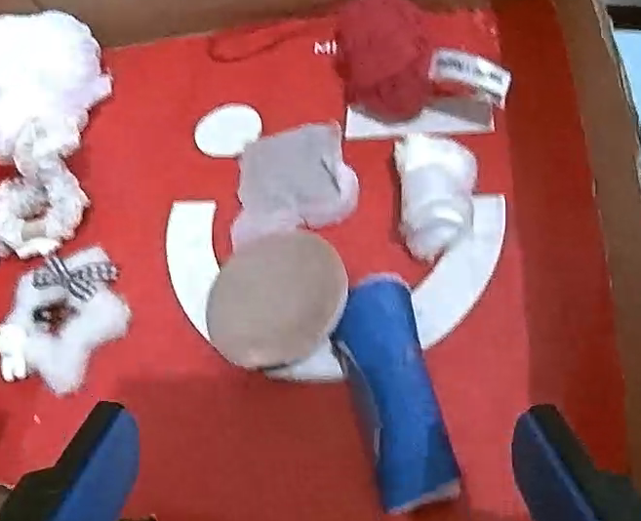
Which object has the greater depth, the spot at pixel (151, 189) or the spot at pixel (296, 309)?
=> spot at pixel (151, 189)
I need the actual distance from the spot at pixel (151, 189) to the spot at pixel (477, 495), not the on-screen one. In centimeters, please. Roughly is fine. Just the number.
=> 19
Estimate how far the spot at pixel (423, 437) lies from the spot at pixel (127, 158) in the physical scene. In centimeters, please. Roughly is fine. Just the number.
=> 19
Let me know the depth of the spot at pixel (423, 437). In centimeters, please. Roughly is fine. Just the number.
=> 17
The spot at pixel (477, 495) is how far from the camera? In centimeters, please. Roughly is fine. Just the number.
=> 17
